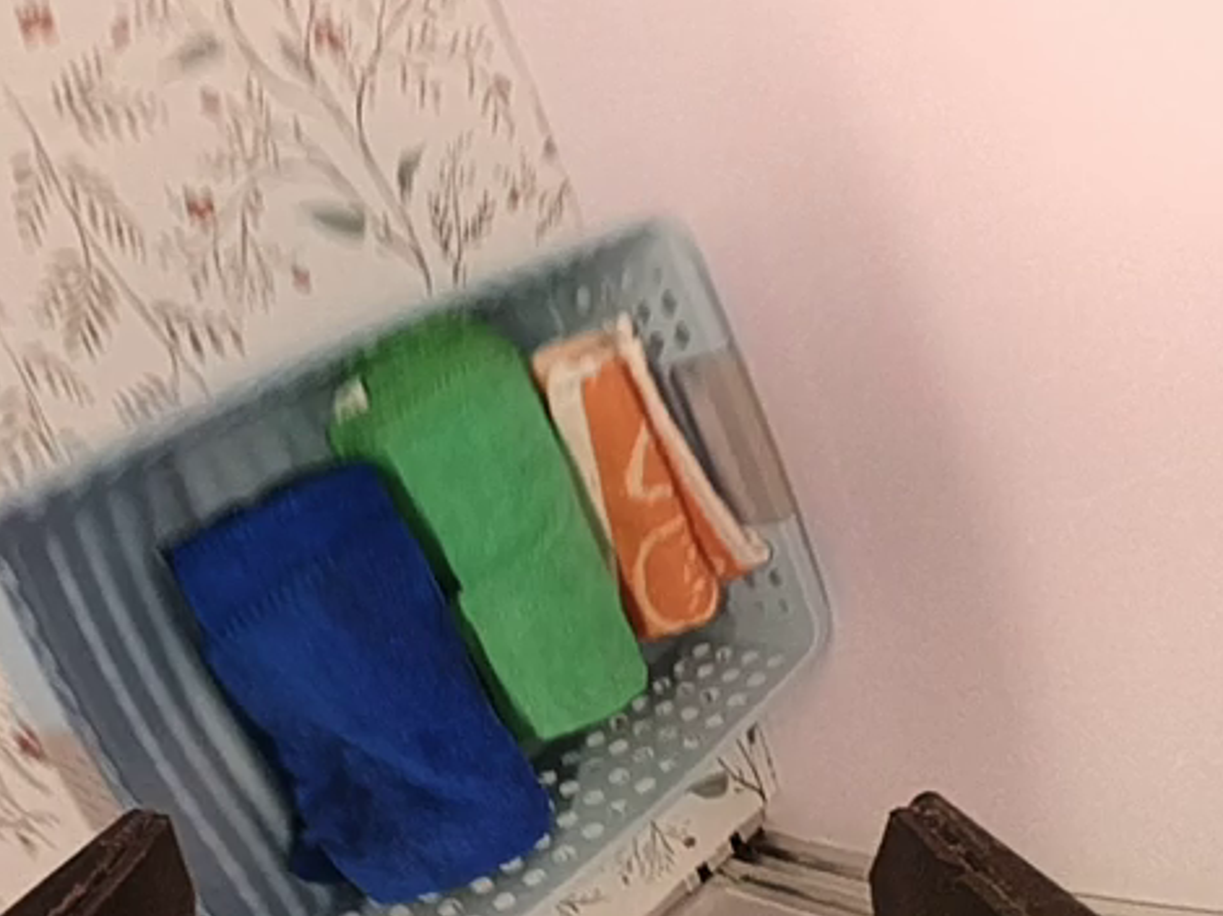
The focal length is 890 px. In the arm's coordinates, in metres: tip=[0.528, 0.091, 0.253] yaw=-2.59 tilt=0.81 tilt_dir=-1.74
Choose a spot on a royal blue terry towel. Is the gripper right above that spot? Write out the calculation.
Royal blue terry towel: at (329, 641)
Going straight down, the gripper lands at: (144, 641)
Gap right in the picture ~ 0.050 m
Gap up in the picture ~ 0.005 m
Picture right, in the arm's axes = (cos(yaw), sin(yaw)) = (cos(-2.59), sin(-2.59)) = (-0.852, -0.524)
Picture up, in the arm's axes = (-sin(yaw), cos(yaw)) = (0.524, -0.852)
Move = gap right * picture right + gap up * picture up = 0.050 * (-0.852, -0.524) + 0.005 * (0.524, -0.852) = (-0.040, -0.030) m
Target = tip + move = (0.528, 0.091) + (-0.040, -0.030) = (0.488, 0.061) m
Length of the move = sqrt((-0.040)**2 + (-0.030)**2) = 0.050 m
Lined up (within 0.02 m)? 0.050 >= 0.02, so no
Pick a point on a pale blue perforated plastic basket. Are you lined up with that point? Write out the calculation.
Pale blue perforated plastic basket: at (76, 594)
Going straight down, the gripper lands at: (144, 641)
Gap right in the picture ~ -0.025 m
Gap up in the picture ~ 0.017 m
Picture right, in the arm's axes = (cos(yaw), sin(yaw)) = (cos(-2.59), sin(-2.59)) = (-0.852, -0.524)
Picture up, in the arm's axes = (-sin(yaw), cos(yaw)) = (0.524, -0.852)
Move = gap right * picture right + gap up * picture up = -0.025 * (-0.852, -0.524) + 0.017 * (0.524, -0.852) = (0.030, -0.001) m
Target = tip + move = (0.528, 0.091) + (0.030, -0.001) = (0.558, 0.090) m
Length of the move = sqrt(0.030**2 + (-0.001)**2) = 0.030 m
Lined up (within 0.02 m)? 0.030 >= 0.02, so no
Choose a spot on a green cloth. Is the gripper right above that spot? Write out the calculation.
Green cloth: at (451, 425)
Going straight down, the gripper lands at: (144, 641)
Gap right in the picture ~ 0.099 m
Gap up in the picture ~ 0.077 m
Picture right, in the arm's axes = (cos(yaw), sin(yaw)) = (cos(-2.59), sin(-2.59)) = (-0.852, -0.524)
Picture up, in the arm's axes = (-sin(yaw), cos(yaw)) = (0.524, -0.852)
Move = gap right * picture right + gap up * picture up = 0.099 * (-0.852, -0.524) + 0.077 * (0.524, -0.852) = (-0.044, -0.117) m
Target = tip + move = (0.528, 0.091) + (-0.044, -0.117) = (0.484, -0.026) m
Length of the move = sqrt((-0.044)**2 + (-0.117)**2) = 0.125 m
Lined up (within 0.02 m)? 0.125 >= 0.02, so no
